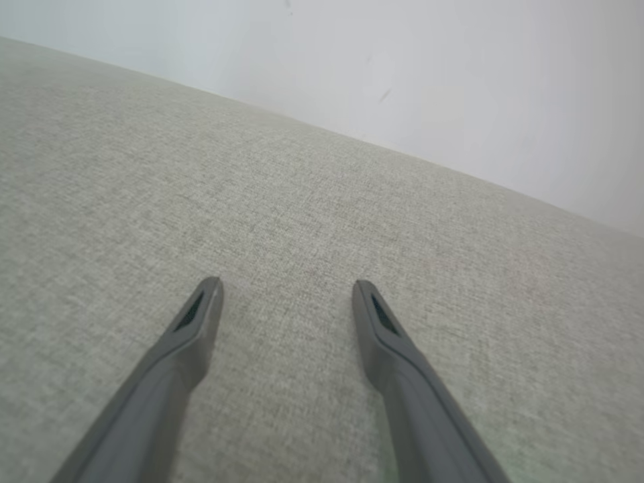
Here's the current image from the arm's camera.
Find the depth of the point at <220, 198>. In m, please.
0.135m
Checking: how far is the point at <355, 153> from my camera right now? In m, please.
0.211m
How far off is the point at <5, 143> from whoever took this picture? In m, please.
0.127m
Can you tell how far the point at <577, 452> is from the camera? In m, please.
0.093m
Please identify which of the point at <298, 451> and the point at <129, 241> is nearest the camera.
the point at <298, 451>
